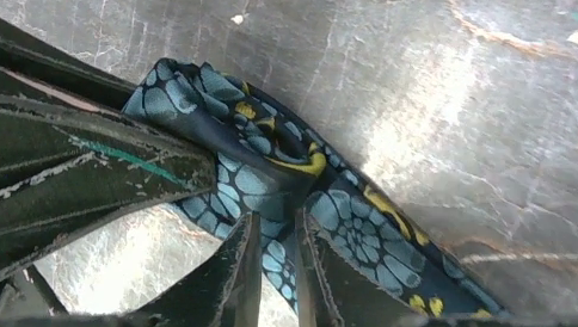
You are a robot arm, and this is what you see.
> From this vantage point, how far off is point (23, 96)? Tell me briefly.
Estimated at 4.6 inches.
> Point (237, 306) vs point (555, 313): is the first one nearer the camera? (Y/N)
Y.
> How far off is point (547, 241) from whoever took this picture? Answer in a sentence.
I'd estimate 5.4 inches.
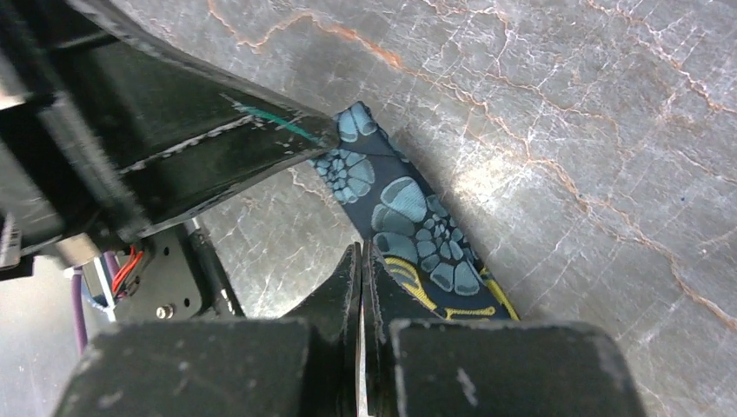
> From this vantage point, how far off is point (215, 270)? Tell me briefly.
Estimated at 9.9 inches.
> Point (57, 394) vs point (615, 320): is the first one nearer the camera? (Y/N)
N.
> How far off is point (629, 71) from whoever took this picture? Answer in a sentence.
I'd estimate 5.8 inches.
